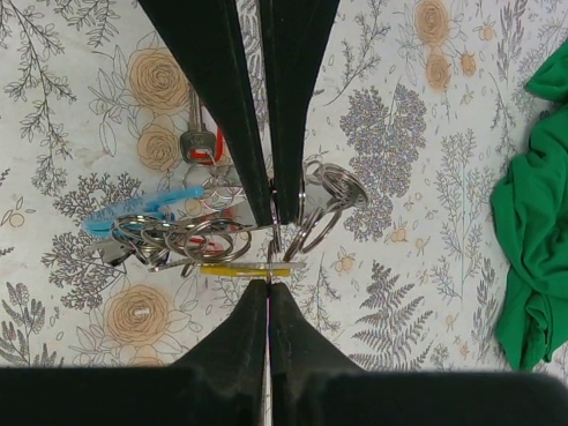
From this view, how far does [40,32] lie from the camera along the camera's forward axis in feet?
0.79

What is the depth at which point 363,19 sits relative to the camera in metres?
0.35

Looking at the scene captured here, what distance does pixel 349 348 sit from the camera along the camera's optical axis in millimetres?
365

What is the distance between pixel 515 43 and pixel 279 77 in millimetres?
419

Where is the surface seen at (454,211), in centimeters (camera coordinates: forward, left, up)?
(41.3, -15.4, 0.1)

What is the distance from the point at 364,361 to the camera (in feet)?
1.23

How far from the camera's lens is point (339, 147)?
34.5 centimetres

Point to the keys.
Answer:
[147,206]

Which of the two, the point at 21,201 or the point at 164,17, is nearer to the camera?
the point at 164,17

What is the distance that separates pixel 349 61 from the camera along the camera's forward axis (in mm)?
343

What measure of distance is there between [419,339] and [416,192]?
5.26 inches

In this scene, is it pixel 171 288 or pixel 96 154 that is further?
pixel 171 288

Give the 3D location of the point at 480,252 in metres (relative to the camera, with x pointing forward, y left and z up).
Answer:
(0.436, -0.189, -0.038)

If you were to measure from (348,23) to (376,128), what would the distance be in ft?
0.26

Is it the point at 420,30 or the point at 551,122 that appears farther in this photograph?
the point at 551,122

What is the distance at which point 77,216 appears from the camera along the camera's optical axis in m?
0.26

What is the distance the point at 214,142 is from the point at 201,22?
0.20 meters

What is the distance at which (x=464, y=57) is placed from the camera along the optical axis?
40.3 centimetres

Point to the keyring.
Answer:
(322,200)
